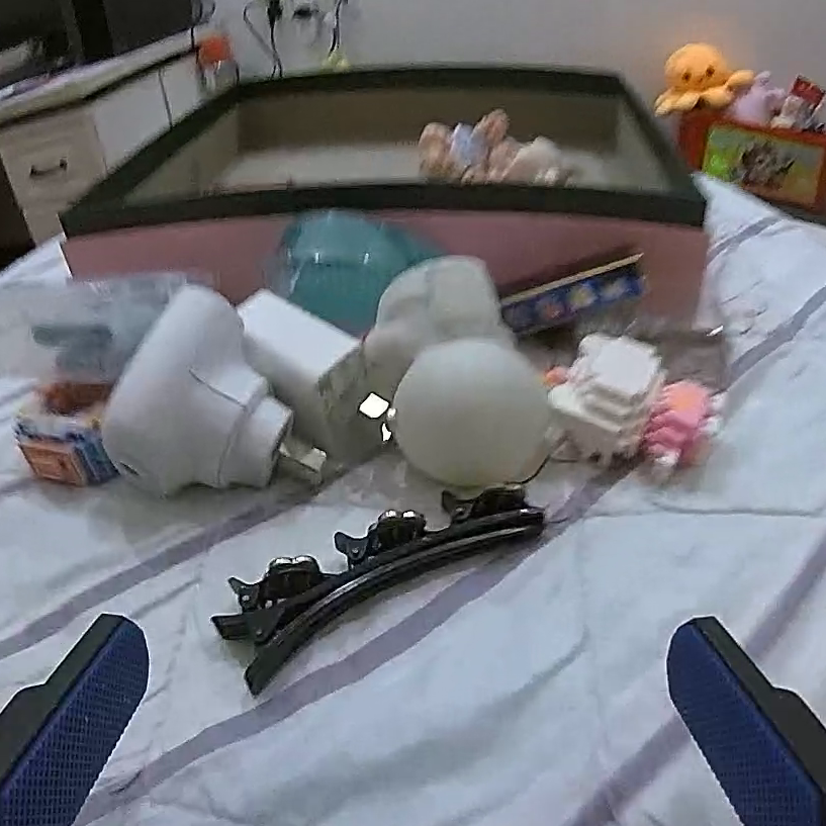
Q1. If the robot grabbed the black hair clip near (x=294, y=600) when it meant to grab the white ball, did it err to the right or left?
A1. Left

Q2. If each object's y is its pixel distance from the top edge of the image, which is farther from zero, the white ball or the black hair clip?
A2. The black hair clip

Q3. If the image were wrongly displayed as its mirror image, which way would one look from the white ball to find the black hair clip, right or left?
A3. Right

